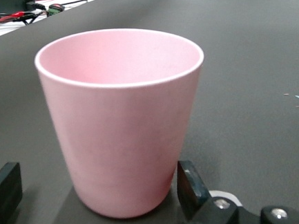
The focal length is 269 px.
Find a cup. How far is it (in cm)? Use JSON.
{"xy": [119, 117], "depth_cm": 9.8}
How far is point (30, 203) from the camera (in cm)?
14.6
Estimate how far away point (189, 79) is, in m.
0.101
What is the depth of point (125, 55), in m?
0.156
